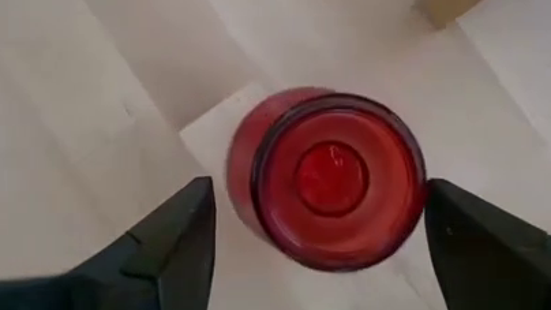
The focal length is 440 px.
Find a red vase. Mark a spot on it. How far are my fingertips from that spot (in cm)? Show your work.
Where the fingertips would meet: at (333, 206), depth ≈ 10.9 cm
Red vase: at (326, 164), depth ≈ 10.7 cm
Ahead = object depth - fingertip depth = 10.7 - 10.9 = -0.2 cm
Right of the fingertips ≈ -0.2 cm
Down from the fingertips ≈ -1.1 cm
Distance = √(ahead² + right² + down²) = √((-0.2)² + (-0.2)² + (-1.1)²) = 1.1 cm
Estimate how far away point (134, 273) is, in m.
0.07
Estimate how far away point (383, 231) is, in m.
0.10
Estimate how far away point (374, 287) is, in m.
0.21
